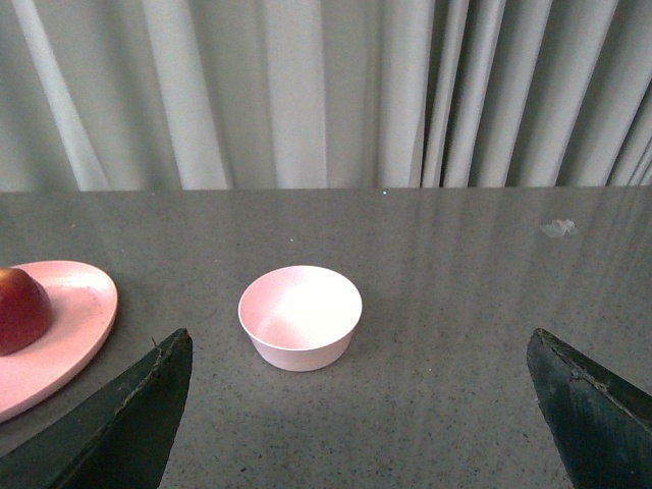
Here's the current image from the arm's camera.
From where the picture was taken, pixel [103, 199] is about 28.2 in away.
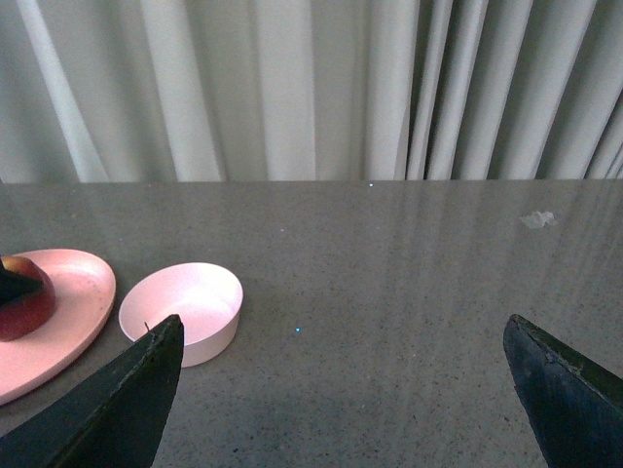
From where the picture was taken, pixel [547, 230] is about 22.9 in away.
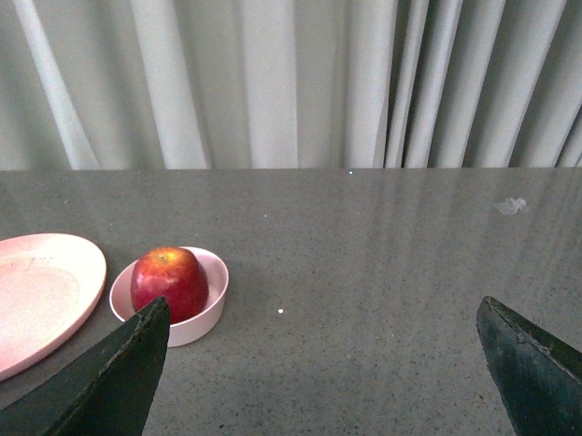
From where the picture was taken, pixel [342, 21] is about 23.6 in away.
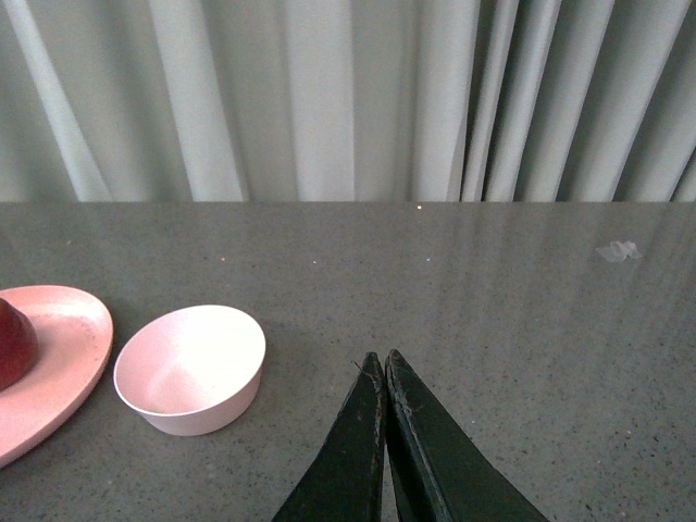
From where the picture was taken, pixel [344, 198] is about 26.8 in away.
